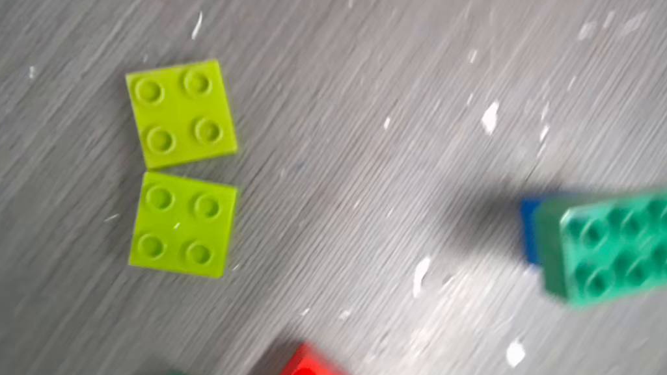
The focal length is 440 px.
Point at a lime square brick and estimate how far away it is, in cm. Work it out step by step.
Location: (180, 106)
Edges: (136, 122), (228, 104)
Size in the image = √((228 - 136)² + (122 - 104)²) = 94 px
True size ≈ 3.2 cm
Distance = focal length × true size / size in the image = 440 × 3.2 / 94 = 15.0 cm
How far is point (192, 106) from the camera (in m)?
0.16
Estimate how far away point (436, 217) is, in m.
0.20
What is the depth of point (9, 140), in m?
0.16
